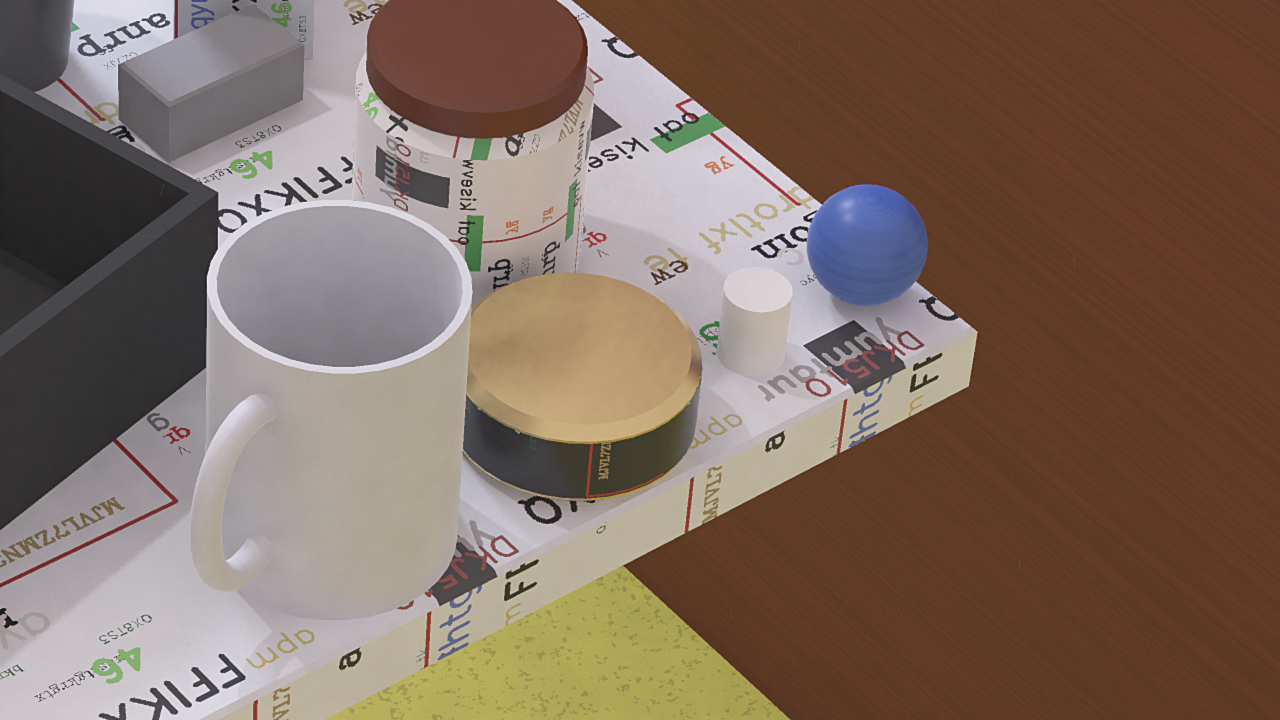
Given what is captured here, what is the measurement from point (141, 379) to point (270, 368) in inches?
5.16

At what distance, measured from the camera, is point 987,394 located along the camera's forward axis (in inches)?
79.49

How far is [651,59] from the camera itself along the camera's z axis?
213.3cm

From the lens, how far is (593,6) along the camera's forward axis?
2.15 meters

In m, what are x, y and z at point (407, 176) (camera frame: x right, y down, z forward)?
(-0.079, -0.062, 1.507)

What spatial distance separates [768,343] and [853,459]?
601mm

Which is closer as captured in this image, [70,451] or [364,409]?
[364,409]

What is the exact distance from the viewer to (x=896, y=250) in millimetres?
1546

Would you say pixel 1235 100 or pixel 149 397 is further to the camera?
pixel 1235 100

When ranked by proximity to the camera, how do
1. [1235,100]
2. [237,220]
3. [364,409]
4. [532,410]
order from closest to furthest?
[364,409] < [532,410] < [237,220] < [1235,100]

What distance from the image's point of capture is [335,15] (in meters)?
1.68

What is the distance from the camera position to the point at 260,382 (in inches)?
54.26

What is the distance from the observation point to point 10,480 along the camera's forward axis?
1.45 m

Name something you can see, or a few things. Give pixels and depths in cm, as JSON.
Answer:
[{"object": "mug", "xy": [327, 443], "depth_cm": 138.6}, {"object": "cylinder", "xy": [754, 321], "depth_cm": 152.5}]

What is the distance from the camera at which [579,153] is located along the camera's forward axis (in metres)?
1.52

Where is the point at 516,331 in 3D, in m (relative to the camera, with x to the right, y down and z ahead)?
(-0.042, -0.010, 1.498)

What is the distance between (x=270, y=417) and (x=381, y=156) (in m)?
0.16

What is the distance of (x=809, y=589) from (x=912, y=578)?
0.09 m
